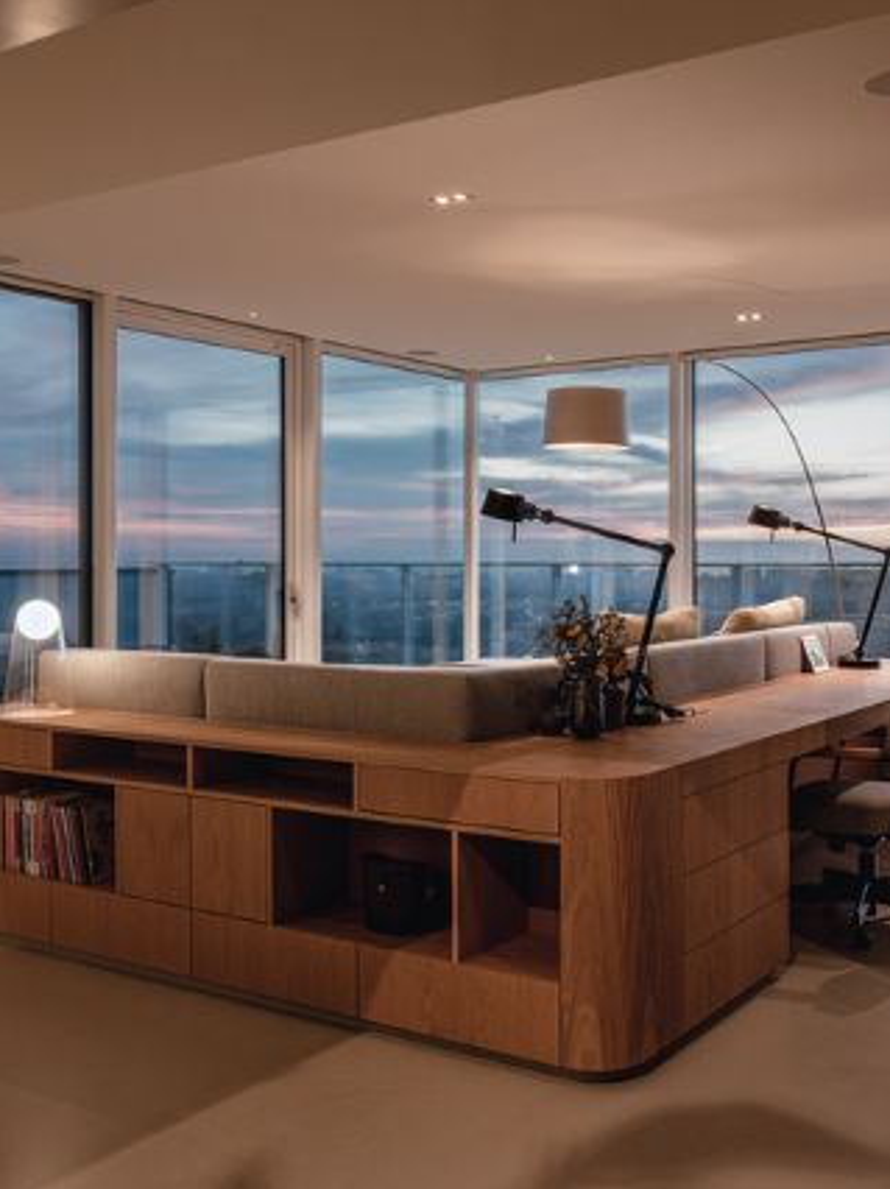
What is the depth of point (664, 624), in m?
5.613
